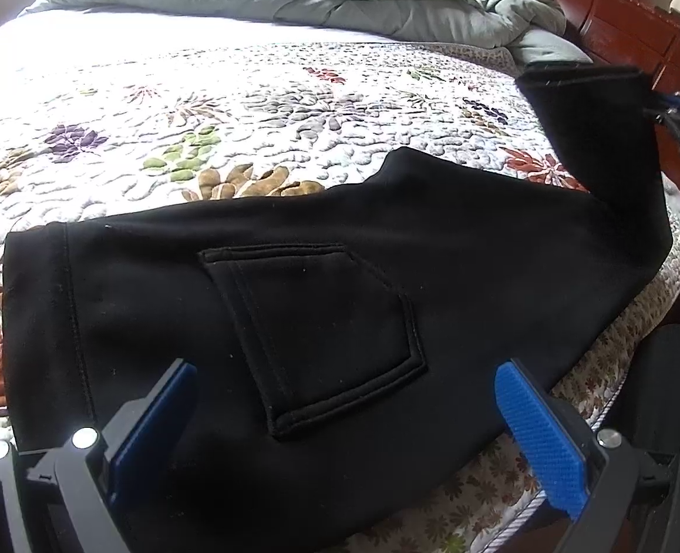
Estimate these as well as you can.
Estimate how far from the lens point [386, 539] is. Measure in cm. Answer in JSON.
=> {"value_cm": 13.2}
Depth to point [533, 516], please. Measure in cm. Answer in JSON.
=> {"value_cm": 15.4}
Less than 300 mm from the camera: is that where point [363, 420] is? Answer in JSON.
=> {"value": true}
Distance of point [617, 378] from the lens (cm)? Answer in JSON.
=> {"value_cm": 23.2}
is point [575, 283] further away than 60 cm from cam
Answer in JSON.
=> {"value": false}
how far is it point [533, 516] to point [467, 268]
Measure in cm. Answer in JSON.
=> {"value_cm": 17.5}
